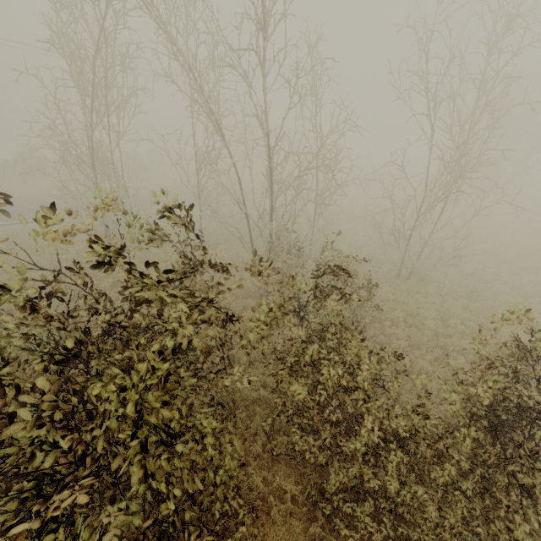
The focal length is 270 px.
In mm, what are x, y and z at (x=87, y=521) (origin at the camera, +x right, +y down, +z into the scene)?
(-1435, 1972, 2121)

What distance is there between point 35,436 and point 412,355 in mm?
10206

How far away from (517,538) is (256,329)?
15.3 ft

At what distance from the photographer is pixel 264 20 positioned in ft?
23.9

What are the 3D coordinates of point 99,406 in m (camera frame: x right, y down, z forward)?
(-1.57, 1.25, 2.48)

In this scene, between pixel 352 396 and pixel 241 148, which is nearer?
pixel 352 396

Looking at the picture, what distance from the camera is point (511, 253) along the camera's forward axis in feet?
58.1

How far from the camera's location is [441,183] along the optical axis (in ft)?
40.2

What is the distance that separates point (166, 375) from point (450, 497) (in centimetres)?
490

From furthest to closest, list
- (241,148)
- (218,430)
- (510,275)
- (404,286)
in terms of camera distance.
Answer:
(241,148) → (510,275) → (404,286) → (218,430)

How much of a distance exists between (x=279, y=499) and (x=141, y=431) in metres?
5.48

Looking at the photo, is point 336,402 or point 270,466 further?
point 270,466

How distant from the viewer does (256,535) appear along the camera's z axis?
543 cm

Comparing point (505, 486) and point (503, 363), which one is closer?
point (505, 486)

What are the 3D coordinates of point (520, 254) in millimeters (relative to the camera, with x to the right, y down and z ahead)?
(16665, -1100, 18047)

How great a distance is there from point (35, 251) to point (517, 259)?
2907 cm

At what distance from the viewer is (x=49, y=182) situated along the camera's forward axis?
26891mm

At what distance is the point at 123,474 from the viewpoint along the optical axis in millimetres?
3314

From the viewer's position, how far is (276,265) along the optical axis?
340 inches

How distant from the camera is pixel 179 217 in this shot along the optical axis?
348 cm

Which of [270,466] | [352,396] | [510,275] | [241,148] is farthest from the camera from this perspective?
[241,148]

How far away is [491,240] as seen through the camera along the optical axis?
20.2m
